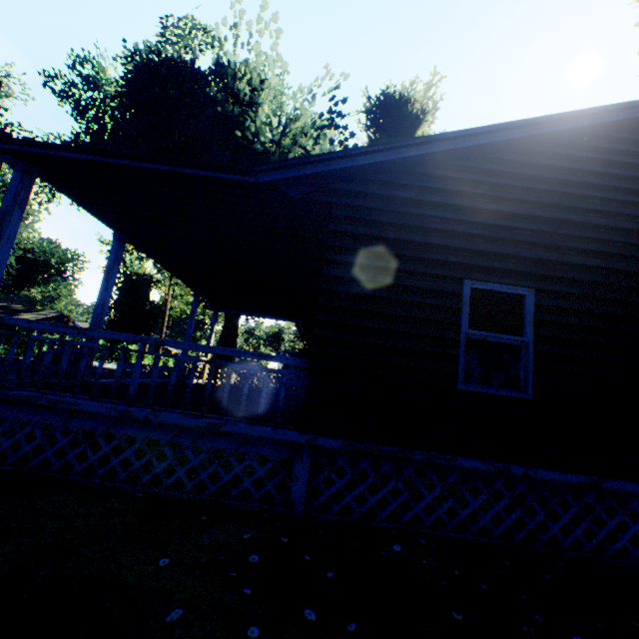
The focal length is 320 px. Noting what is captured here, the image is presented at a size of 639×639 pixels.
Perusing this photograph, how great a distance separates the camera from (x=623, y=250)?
15.9ft

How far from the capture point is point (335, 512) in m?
4.55

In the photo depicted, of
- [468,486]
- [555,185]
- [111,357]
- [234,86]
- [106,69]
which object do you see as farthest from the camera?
[111,357]

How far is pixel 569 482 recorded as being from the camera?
14.1ft

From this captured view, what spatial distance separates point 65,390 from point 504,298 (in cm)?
900

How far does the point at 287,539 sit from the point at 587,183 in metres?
6.67

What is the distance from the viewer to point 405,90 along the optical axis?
21156 mm

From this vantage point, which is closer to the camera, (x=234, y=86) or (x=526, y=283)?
(x=526, y=283)

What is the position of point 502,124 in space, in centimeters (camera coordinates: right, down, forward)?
(260, -277, 454)

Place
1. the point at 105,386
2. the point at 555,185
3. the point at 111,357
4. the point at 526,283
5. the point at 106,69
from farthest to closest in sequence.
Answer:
1. the point at 111,357
2. the point at 106,69
3. the point at 105,386
4. the point at 555,185
5. the point at 526,283

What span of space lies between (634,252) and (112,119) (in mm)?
33914

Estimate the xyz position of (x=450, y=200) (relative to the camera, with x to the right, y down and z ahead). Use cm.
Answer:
(205, -186, 498)

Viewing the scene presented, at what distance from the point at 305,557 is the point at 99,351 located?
55396mm

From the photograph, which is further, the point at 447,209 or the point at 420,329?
the point at 447,209

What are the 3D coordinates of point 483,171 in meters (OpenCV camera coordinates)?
(2.61, -2.36, 5.08)

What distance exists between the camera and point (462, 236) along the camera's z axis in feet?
16.0

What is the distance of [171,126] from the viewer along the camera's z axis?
20562 mm

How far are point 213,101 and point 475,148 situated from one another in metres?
27.1

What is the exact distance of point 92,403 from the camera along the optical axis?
4254 mm

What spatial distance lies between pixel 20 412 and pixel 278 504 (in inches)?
149

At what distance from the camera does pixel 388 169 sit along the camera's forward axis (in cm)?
495

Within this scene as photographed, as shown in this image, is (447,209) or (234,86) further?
(234,86)

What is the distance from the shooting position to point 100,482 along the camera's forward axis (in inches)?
166
